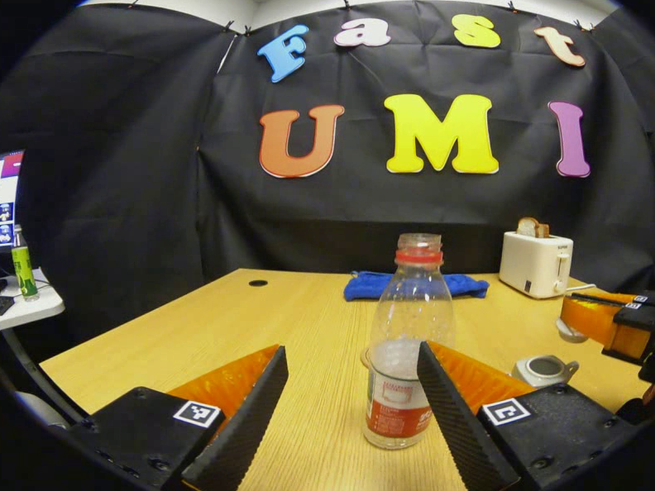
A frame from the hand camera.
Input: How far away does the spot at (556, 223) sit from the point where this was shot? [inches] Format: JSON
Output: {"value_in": 22.9}
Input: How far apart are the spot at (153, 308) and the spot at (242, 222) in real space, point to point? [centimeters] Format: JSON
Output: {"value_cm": 45.4}
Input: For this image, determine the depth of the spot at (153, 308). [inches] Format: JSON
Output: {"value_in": 27.9}
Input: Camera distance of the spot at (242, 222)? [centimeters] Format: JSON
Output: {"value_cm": 84.2}
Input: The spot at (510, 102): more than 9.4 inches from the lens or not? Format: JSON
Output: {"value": true}
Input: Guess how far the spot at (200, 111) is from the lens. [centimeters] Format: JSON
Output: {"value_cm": 83.4}
